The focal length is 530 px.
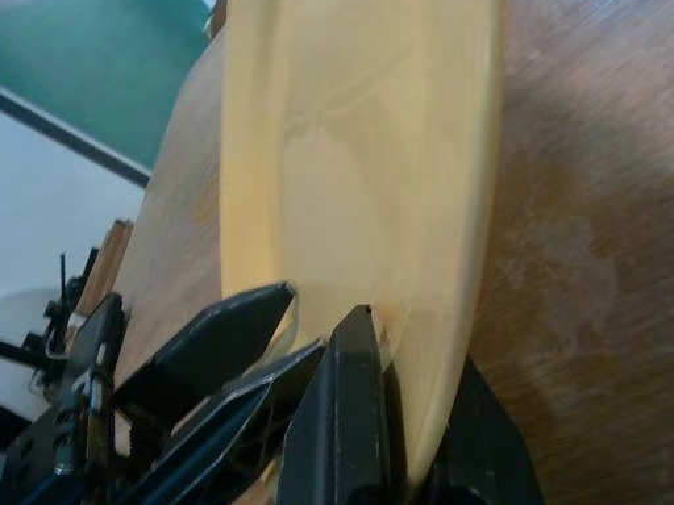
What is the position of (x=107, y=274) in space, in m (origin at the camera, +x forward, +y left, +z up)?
(0.829, 0.361, -0.034)

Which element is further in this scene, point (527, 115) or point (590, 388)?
point (527, 115)

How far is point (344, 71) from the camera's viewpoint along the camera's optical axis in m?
0.145

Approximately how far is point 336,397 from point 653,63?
11.1 centimetres

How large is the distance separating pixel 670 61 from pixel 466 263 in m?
0.095

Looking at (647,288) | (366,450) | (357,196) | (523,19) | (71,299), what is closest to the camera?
(366,450)

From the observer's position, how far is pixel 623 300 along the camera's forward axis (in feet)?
0.358

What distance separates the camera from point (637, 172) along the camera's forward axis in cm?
11.7

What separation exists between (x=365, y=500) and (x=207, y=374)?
0.122 meters

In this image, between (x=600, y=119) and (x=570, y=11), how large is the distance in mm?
43

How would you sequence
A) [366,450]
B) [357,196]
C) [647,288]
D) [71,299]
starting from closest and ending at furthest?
[366,450], [647,288], [357,196], [71,299]

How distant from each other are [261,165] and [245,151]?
1.3 cm

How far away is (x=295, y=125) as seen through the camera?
182mm

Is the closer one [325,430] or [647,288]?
[325,430]

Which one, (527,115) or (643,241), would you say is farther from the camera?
(527,115)

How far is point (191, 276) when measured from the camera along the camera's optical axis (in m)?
0.323

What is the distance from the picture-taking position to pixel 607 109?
5.16 inches

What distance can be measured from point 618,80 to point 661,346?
0.222ft

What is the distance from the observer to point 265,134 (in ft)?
0.680

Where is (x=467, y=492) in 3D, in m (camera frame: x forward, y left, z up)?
(0.063, -0.015, -0.028)

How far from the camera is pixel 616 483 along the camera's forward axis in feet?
0.319

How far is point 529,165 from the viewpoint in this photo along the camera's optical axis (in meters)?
0.144

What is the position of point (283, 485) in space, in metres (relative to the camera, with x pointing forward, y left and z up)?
(0.065, 0.007, -0.028)
